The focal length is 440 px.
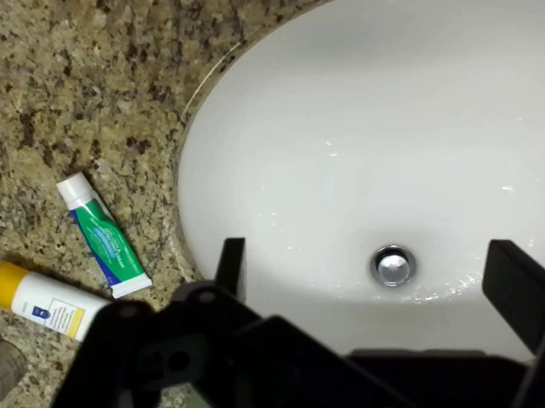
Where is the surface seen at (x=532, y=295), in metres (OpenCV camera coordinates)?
(0.077, 0.027, 0.128)

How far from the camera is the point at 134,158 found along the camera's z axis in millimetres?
377

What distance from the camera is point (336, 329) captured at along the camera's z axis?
1.338ft

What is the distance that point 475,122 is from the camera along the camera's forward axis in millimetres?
332

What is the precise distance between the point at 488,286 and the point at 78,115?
0.34m

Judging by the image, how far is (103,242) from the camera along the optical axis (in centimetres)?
38.9

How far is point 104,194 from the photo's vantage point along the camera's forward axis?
390mm

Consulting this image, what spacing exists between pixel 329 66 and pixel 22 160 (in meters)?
0.28

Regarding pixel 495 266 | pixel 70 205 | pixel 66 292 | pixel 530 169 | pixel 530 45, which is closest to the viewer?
pixel 495 266

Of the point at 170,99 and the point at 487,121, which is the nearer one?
the point at 487,121

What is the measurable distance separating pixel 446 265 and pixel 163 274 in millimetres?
249

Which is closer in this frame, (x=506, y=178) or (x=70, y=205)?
(x=506, y=178)

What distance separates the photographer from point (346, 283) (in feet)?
1.28

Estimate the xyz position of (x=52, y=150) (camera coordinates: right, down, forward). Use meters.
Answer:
(-0.189, -0.046, 0.386)

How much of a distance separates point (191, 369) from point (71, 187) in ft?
0.98

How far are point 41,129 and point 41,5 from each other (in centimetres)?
9.8

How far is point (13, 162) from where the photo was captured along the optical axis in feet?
1.30

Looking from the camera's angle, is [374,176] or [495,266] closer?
[495,266]

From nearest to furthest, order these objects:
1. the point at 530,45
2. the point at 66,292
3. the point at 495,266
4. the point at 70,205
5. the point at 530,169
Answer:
the point at 495,266
the point at 530,45
the point at 530,169
the point at 70,205
the point at 66,292

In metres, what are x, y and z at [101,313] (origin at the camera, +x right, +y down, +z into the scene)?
(-0.041, 0.026, 0.108)

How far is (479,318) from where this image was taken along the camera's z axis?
38.0 cm

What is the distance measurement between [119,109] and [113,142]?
0.093 ft

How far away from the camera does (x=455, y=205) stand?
1.159 ft
